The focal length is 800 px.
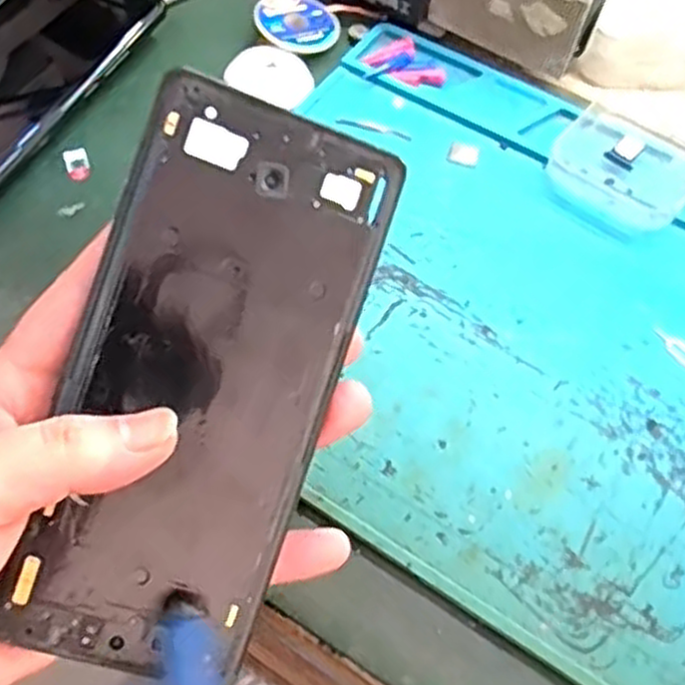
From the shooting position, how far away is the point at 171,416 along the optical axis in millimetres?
212

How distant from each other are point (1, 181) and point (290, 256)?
202mm

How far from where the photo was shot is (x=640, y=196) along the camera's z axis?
0.379 meters

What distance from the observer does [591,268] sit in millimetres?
361

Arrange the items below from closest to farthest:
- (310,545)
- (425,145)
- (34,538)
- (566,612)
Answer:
(34,538)
(310,545)
(566,612)
(425,145)

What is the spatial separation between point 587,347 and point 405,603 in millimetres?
134

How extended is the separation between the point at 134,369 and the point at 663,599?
199 mm

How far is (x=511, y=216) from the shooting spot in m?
0.374

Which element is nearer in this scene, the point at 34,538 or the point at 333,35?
the point at 34,538

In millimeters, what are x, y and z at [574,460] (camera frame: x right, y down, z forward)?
(88, 45, 310)

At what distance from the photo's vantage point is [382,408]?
314 millimetres

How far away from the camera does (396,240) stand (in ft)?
1.172

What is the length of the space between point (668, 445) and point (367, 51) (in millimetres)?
249

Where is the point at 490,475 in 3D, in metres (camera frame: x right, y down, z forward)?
(0.055, 0.050, 0.304)

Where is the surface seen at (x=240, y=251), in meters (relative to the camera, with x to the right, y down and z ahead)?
(-0.029, -0.025, 0.223)

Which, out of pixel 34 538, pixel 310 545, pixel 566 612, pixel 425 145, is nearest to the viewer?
pixel 34 538

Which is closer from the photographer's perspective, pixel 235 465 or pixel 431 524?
pixel 235 465

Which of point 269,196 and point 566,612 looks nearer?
point 269,196

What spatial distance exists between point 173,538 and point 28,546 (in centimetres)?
4.0

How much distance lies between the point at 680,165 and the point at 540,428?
160 mm

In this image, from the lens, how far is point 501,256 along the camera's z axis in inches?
14.23

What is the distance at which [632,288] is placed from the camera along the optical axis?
356 mm

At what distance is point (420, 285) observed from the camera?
34.8 centimetres
